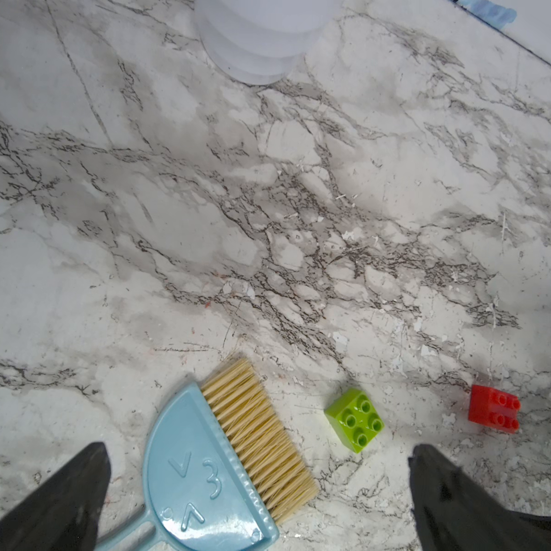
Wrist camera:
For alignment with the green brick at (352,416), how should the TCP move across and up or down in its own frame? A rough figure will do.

right: 7 cm, down: 10 cm

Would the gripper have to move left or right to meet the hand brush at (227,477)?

left

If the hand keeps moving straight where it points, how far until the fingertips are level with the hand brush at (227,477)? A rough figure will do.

about 8 cm

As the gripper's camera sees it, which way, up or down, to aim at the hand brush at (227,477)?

down

